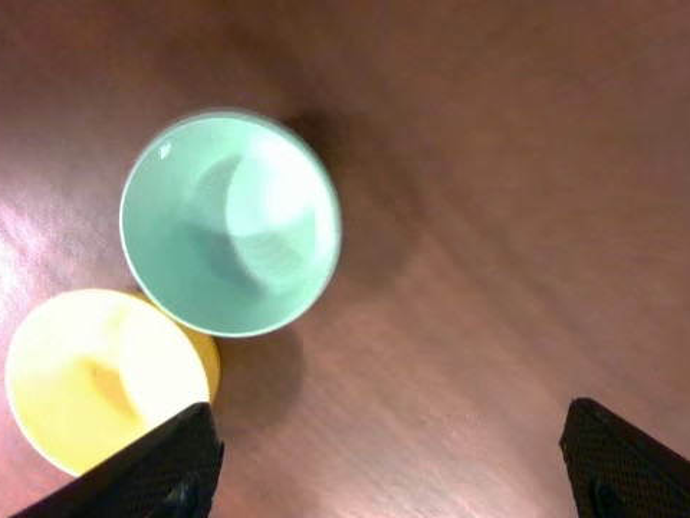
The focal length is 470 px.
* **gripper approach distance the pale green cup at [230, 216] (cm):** 21.5
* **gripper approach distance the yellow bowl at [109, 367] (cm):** 18.5
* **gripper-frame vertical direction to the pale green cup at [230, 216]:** down
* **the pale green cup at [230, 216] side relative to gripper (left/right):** left
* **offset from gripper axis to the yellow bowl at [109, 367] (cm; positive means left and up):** 19.8, -13.6
